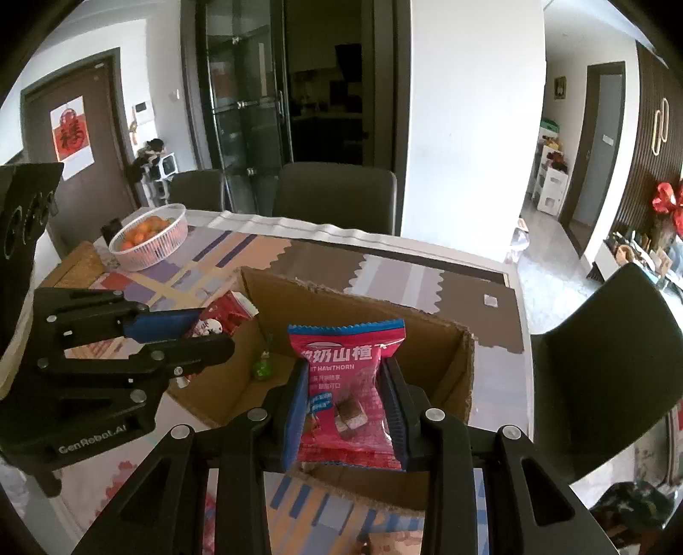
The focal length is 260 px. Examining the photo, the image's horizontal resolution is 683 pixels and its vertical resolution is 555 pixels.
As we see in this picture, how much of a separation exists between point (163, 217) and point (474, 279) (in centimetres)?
85.3

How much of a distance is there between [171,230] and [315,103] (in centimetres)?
315.5

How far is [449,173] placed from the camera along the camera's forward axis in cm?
106.7

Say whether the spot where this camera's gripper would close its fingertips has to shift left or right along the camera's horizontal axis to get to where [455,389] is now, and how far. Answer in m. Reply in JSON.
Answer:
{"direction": "right", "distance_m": 0.086}

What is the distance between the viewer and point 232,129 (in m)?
1.456

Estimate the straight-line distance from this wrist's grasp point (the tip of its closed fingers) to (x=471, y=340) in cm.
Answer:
11.0

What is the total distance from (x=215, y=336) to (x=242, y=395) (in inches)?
8.10

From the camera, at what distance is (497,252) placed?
1215mm

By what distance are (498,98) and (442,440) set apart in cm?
125.9

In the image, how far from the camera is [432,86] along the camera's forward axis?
2.690 ft

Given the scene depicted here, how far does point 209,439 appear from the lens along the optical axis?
2.68 inches

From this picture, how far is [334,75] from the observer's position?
2388mm

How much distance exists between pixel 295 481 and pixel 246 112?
6.131ft

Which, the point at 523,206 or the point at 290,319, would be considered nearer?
the point at 290,319

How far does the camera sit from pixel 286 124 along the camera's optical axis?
1.286 m

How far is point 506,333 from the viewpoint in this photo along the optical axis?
365 millimetres

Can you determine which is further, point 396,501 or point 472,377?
point 396,501

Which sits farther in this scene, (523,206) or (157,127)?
(523,206)

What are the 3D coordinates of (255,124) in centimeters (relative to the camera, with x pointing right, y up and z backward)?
(-58.7, 110.0, -137.5)

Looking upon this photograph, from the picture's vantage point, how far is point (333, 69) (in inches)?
91.74

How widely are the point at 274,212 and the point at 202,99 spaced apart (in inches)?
59.08

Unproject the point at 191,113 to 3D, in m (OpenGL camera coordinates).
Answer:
(-1.104, 1.291, -1.302)

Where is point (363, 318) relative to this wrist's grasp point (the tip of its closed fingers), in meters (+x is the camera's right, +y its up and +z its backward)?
(0.015, 0.015, -0.100)

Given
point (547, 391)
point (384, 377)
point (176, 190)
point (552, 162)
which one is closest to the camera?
point (384, 377)

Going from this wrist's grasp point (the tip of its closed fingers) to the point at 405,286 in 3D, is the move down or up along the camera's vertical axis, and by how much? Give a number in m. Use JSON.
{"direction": "up", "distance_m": 0.050}

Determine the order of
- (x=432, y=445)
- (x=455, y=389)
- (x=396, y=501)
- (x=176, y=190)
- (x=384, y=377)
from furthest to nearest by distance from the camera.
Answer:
(x=176, y=190)
(x=396, y=501)
(x=455, y=389)
(x=384, y=377)
(x=432, y=445)

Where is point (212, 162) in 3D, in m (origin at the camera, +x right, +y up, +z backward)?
(-1.019, 1.007, -1.651)
